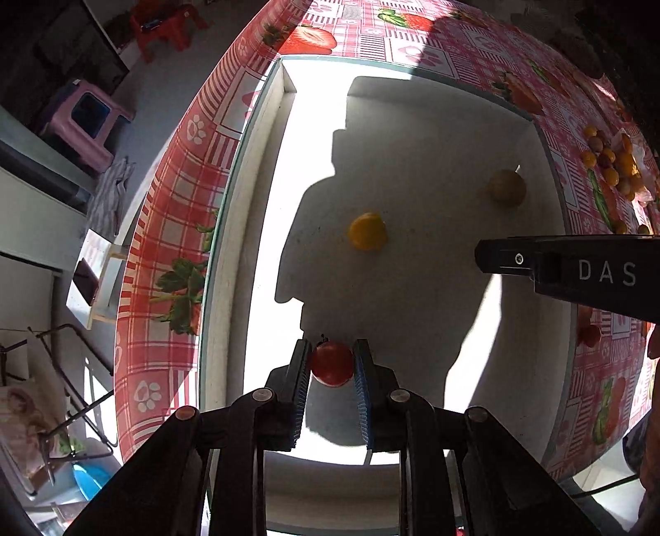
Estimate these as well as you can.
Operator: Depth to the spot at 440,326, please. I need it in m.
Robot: 0.132 m.
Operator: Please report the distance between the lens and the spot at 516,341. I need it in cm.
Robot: 13.2 cm.
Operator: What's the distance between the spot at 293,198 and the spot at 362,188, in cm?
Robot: 4.1 cm.
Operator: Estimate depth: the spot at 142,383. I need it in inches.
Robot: 3.6 in.
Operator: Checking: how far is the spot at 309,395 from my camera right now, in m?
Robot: 0.127 m.
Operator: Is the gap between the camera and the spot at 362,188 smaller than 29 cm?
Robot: Yep.
